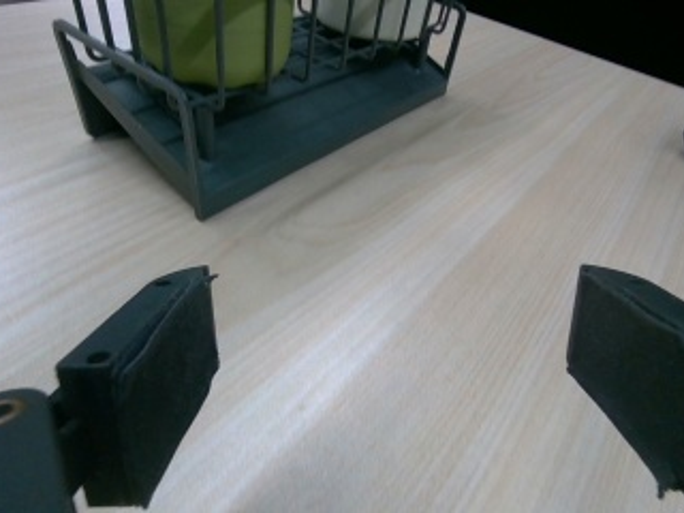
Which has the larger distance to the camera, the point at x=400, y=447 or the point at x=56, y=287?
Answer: The point at x=56, y=287
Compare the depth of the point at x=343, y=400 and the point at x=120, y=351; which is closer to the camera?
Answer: The point at x=120, y=351
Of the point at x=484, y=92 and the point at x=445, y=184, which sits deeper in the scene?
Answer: The point at x=484, y=92
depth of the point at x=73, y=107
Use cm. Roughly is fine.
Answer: About 27 centimeters
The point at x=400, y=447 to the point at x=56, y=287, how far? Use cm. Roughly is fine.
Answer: About 14 centimeters
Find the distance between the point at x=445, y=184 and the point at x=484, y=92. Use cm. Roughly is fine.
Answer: About 15 centimeters
